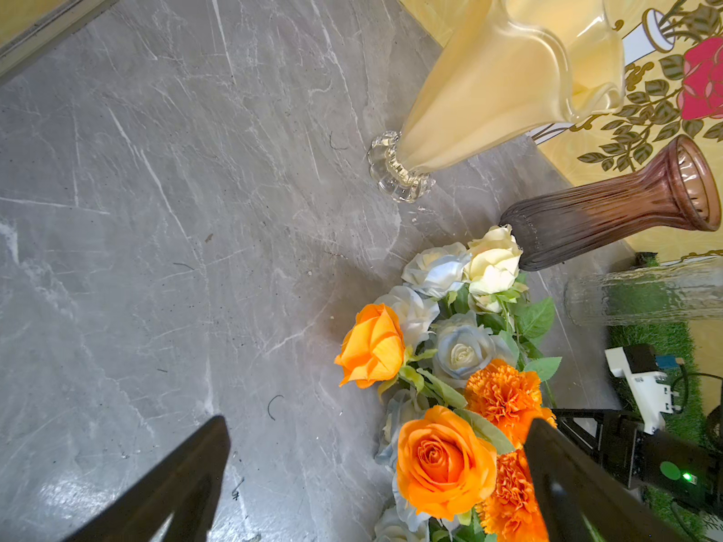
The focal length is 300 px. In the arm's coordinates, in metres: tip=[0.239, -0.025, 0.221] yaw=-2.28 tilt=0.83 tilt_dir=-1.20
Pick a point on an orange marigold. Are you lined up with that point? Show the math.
Orange marigold: at (510, 514)
Where the gripper would land if it went straight down: (264, 372)
Error right in the image: about 0.171 m
Error up in the image: about -0.095 m
Image right, in the arm's axes = (cos(yaw), sin(yaw)) = (cos(-2.28), sin(-2.28)) = (-0.651, -0.759)
Image up, in the arm's axes = (-sin(yaw), cos(yaw)) = (0.759, -0.651)
Move = error right * image right + error up * image up = 0.171 * (-0.651, -0.759) + (-0.095) * (0.759, -0.651) = (-0.183, -0.068) m
Goal = tip + move = (0.239, -0.025) + (-0.183, -0.068) = (0.056, -0.093) m
Distance to move = sqrt((-0.183)^2 + (-0.068)^2) = 0.195 m
Lined up (within 0.02 m)? 0.195 >= 0.02, so no
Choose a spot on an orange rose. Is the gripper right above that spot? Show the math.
Orange rose: at (447, 461)
Where the gripper would land if it went straight down: (264, 372)
Error right in the image: about 0.115 m
Error up in the image: about -0.054 m
Image right, in the arm's axes = (cos(yaw), sin(yaw)) = (cos(-2.28), sin(-2.28)) = (-0.651, -0.759)
Image up, in the arm's axes = (-sin(yaw), cos(yaw)) = (0.759, -0.651)
Move = error right * image right + error up * image up = 0.115 * (-0.651, -0.759) + (-0.054) * (0.759, -0.651) = (-0.116, -0.052) m
Goal = tip + move = (0.239, -0.025) + (-0.116, -0.052) = (0.123, -0.077) m
Distance to move = sqrt((-0.116)^2 + (-0.052)^2) = 0.127 m
Lined up (within 0.02 m)? 0.127 >= 0.02, so no
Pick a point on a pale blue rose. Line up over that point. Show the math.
Pale blue rose: at (434, 269)
Where the gripper would land if it went straight down: (264, 372)
Error right in the image: about 0.162 m
Error up in the image: about 0.098 m
Image right, in the arm's axes = (cos(yaw), sin(yaw)) = (cos(-2.28), sin(-2.28)) = (-0.651, -0.759)
Image up, in the arm's axes = (-sin(yaw), cos(yaw)) = (0.759, -0.651)
Move = error right * image right + error up * image up = 0.162 * (-0.651, -0.759) + 0.098 * (0.759, -0.651) = (-0.031, -0.187) m
Goal = tip + move = (0.239, -0.025) + (-0.031, -0.187) = (0.208, -0.212) m
Distance to move = sqrt((-0.031)^2 + (-0.187)^2) = 0.190 m
Already lined up (within 0.02 m)? 0.190 >= 0.02, so no
